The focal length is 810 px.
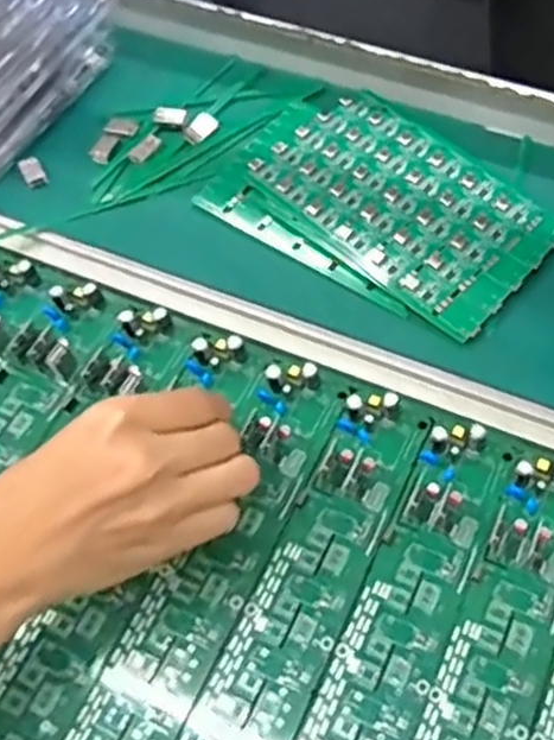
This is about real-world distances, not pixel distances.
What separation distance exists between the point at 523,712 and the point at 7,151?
0.451m

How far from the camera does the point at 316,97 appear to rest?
22.03 inches

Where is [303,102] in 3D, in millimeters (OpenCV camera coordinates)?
(19, -185, 556)

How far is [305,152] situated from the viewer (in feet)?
1.709

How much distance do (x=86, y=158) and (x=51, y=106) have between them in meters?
0.047

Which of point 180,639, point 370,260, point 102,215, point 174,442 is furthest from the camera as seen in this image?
point 102,215

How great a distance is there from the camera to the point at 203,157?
54.6cm

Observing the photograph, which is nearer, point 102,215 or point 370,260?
point 370,260

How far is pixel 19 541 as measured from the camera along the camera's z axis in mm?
343

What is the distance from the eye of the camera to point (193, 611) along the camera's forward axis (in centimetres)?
40.4

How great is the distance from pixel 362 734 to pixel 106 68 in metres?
0.464

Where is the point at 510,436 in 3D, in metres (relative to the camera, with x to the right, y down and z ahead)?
(0.126, 0.036, 0.426)

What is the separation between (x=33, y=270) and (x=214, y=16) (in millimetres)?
226

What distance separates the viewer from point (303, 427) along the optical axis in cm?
44.6

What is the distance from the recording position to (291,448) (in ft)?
1.450

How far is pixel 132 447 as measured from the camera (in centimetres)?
34.4

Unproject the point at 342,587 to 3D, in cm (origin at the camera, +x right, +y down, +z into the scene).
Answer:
(3.3, 10.6, 39.9)

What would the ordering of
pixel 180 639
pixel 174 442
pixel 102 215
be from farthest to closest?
1. pixel 102 215
2. pixel 180 639
3. pixel 174 442

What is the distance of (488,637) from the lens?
378 mm

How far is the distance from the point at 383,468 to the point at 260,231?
173 millimetres

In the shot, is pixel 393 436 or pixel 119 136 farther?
pixel 119 136

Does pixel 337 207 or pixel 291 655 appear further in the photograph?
pixel 337 207

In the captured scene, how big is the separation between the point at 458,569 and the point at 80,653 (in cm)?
18.5
